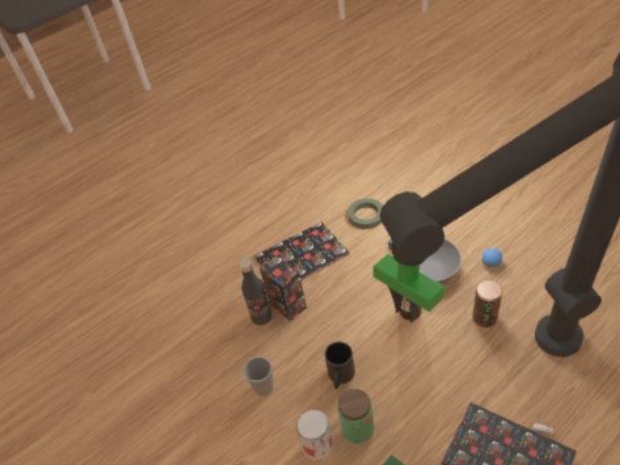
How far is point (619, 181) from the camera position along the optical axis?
1.095 m

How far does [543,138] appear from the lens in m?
0.979

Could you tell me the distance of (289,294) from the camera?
1.579 meters

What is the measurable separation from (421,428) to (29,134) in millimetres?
1980

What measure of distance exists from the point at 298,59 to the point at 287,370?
1.542 m

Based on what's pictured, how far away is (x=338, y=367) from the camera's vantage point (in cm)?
144.1

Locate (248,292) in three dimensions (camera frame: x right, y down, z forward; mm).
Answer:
(-161, 158, 1555)

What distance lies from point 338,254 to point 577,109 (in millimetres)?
928

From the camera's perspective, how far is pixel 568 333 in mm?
1438

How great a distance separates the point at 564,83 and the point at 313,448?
1.695 metres

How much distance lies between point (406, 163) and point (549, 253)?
57.8 centimetres

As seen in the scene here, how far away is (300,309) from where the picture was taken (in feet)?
5.443

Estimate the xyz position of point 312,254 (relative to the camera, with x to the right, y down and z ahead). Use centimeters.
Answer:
(0.8, 6.8, 180.2)

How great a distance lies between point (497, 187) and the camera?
39.58 inches

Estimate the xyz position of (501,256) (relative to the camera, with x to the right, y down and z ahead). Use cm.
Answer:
(53.4, 6.6, 166.5)

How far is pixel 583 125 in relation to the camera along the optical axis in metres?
0.967

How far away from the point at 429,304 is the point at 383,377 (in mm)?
452

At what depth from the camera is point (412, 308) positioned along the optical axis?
3.861 feet
